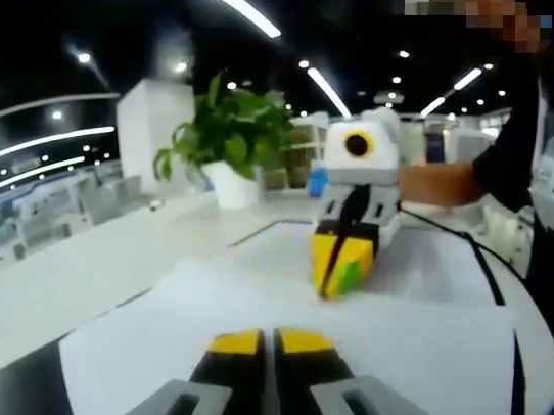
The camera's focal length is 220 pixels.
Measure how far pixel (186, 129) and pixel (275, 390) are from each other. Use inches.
22.0
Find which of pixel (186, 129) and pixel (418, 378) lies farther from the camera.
pixel (186, 129)
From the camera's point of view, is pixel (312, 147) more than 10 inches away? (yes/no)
yes
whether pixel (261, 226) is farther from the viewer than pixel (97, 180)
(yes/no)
no
